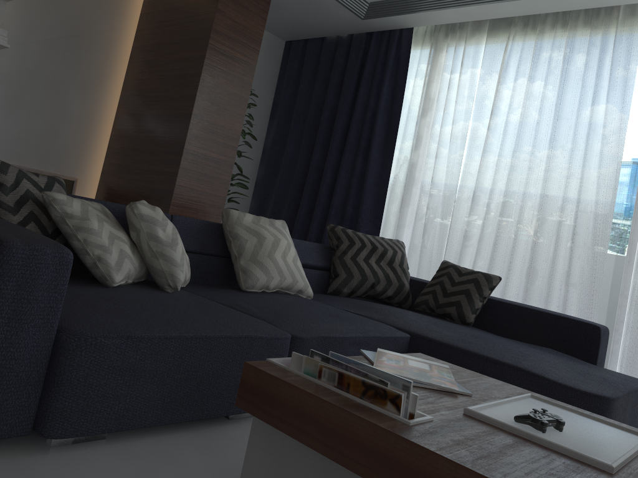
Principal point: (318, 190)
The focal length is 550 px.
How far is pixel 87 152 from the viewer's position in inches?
174

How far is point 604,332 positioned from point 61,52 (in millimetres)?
4118

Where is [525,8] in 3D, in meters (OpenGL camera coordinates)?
(1.48, 1.30, -3.95)

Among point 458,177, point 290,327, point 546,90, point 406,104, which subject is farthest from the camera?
point 406,104

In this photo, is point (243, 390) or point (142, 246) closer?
point (243, 390)

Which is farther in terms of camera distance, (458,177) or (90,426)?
(458,177)

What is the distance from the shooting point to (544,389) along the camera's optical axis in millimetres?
2186

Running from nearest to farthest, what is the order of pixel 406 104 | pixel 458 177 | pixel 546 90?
pixel 546 90 < pixel 458 177 < pixel 406 104

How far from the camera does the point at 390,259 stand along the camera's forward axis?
11.5ft

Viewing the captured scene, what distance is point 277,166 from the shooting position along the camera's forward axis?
18.1ft

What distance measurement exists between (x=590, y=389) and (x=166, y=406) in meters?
1.60

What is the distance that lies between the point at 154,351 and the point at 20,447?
0.37 m

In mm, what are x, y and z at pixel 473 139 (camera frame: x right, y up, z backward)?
(1187, 387, -4238)

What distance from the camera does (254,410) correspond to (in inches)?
47.5

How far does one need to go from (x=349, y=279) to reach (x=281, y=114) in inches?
103

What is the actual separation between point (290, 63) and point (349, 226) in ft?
6.16

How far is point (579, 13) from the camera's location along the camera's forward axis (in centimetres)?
389

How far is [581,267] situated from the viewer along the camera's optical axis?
359 centimetres

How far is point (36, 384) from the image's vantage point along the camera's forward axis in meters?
1.34

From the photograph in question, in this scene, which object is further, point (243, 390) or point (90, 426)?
point (90, 426)

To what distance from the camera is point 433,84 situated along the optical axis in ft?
15.1

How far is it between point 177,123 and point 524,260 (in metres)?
2.62

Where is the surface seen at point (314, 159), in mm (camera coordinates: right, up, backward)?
(-38, 282, -5121)
